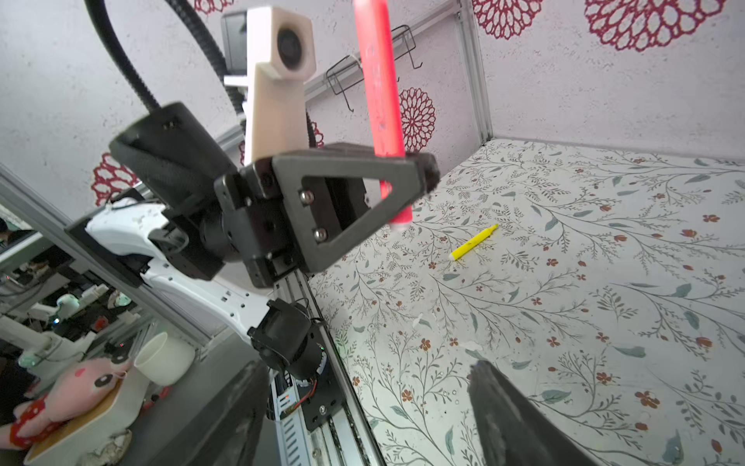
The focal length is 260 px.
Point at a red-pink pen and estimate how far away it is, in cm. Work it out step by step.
Location: (380, 101)
Opposite edges: (364, 80), (395, 76)
Apparent size = sqrt((395 - 364)^2 + (80 - 76)^2) = 31 px
Physical size ≈ 1.4 cm
Depth = focal length * physical size / apparent size = 260 * 1.4 / 31 = 11.7 cm
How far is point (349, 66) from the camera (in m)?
0.61
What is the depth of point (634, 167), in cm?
50.6
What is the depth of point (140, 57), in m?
0.48
